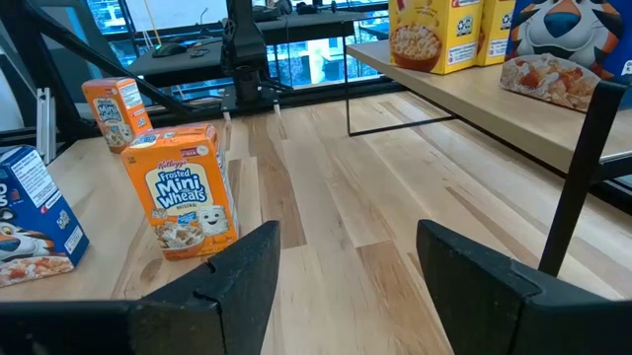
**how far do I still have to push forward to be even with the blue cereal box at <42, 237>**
About 15.8 cm.

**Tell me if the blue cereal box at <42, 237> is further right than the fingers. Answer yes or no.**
No.

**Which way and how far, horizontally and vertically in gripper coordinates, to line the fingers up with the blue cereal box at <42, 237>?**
Left by 26.9 cm, down by 9.8 cm.

